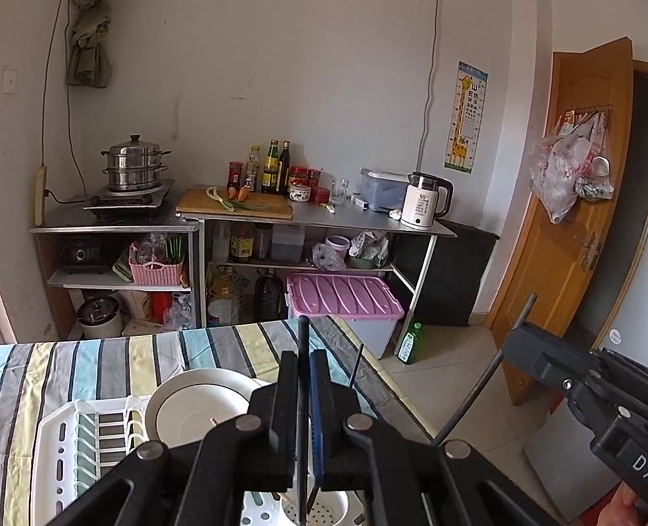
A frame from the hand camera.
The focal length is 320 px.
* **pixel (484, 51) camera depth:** 1.48m
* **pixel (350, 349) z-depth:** 0.59m
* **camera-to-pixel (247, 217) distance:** 1.11m
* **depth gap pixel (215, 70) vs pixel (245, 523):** 0.99m
